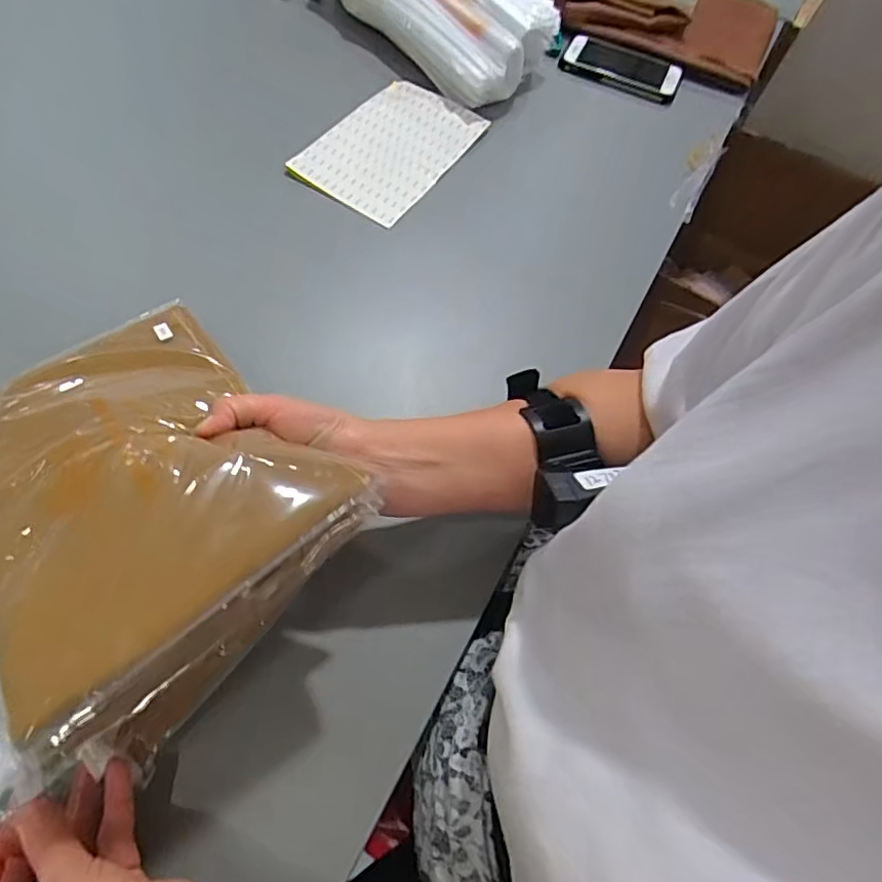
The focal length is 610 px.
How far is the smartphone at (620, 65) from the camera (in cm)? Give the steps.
Edges: (563, 48), (679, 88)
Actual span across the view ~ 14.9 cm
Apparent span = sqrt((679 - 563)**2 + (88 - 48)**2) = 123 px
Depth = focal length * actual span / apparent span = 610 * 14.9 / 123 = 73.9 cm
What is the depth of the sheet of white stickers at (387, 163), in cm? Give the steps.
Edges: (286, 170), (490, 122)
Actual span across the view ~ 22.2 cm
Apparent span = sqrt((490 - 286)**2 + (170 - 122)**2) = 210 px
Depth = focal length * actual span / apparent span = 610 * 22.2 / 210 = 64.5 cm
